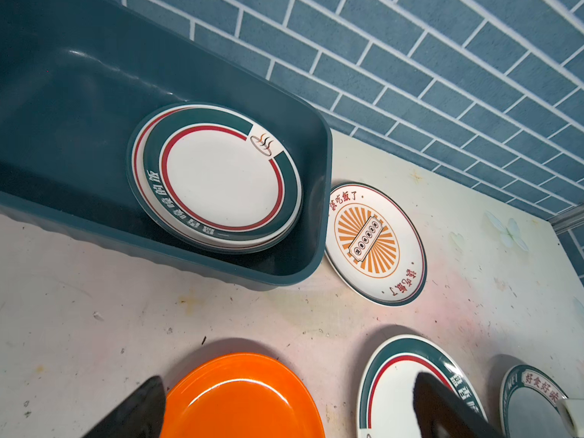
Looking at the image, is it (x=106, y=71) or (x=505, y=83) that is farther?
(x=505, y=83)

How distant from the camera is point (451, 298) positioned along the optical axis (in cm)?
39.0

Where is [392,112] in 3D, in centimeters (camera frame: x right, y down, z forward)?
(18.5, -18.1, 48.5)

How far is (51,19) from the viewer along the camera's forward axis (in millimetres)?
289

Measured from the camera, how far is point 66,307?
0.203 m

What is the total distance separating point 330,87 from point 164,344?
1.412ft

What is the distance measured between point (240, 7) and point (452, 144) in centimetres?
44.8

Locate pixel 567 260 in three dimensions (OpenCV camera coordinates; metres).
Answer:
(0.660, 0.092, 0.613)

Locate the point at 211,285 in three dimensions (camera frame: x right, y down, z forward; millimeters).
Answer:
(-83, 65, 256)

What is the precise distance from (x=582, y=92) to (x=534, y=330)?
0.378m

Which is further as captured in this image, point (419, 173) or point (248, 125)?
point (419, 173)

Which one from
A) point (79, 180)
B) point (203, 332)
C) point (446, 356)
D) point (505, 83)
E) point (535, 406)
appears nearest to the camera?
point (203, 332)

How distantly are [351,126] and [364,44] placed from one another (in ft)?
0.441

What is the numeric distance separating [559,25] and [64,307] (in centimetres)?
65.7

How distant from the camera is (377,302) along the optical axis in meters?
0.306

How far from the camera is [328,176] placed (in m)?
0.293

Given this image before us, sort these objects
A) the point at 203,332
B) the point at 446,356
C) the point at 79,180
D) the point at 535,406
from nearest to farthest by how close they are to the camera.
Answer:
the point at 203,332 → the point at 79,180 → the point at 446,356 → the point at 535,406

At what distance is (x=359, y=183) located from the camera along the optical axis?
1.330ft

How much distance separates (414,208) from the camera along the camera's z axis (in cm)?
46.4

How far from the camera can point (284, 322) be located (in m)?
0.267

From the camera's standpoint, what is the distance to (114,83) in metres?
0.326

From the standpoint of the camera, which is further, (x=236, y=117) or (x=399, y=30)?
(x=399, y=30)

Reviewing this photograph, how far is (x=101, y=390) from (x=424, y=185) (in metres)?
0.556
